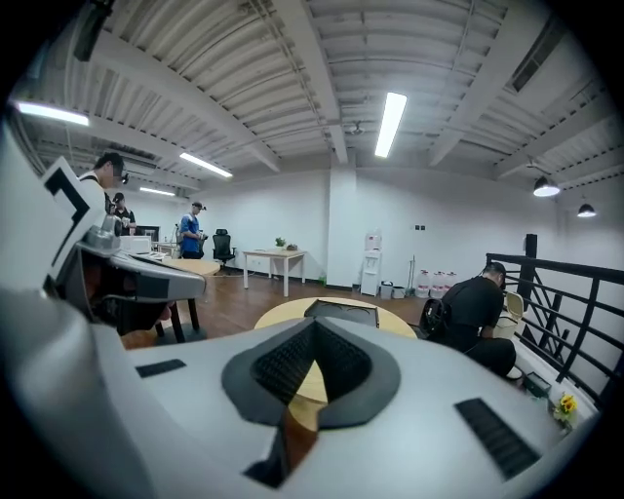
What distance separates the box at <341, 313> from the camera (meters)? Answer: 0.481 m
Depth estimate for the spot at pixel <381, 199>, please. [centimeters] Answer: 275.4 cm
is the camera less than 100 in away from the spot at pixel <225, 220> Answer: nope
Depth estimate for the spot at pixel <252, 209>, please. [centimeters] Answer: 375.7 cm
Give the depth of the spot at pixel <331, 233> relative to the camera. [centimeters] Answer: 293.7 cm
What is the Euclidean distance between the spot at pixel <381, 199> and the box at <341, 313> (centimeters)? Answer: 288.1 cm
